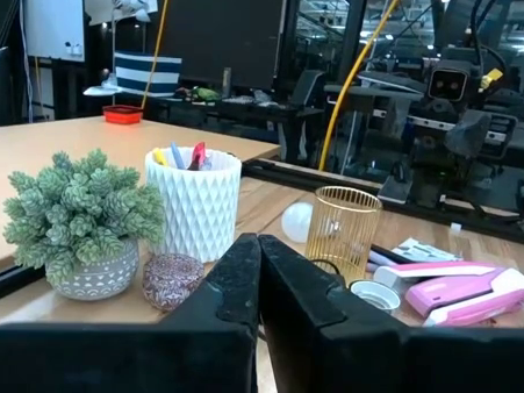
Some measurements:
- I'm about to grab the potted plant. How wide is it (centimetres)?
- 15.1 centimeters.
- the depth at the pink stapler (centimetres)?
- 39.8 centimeters.
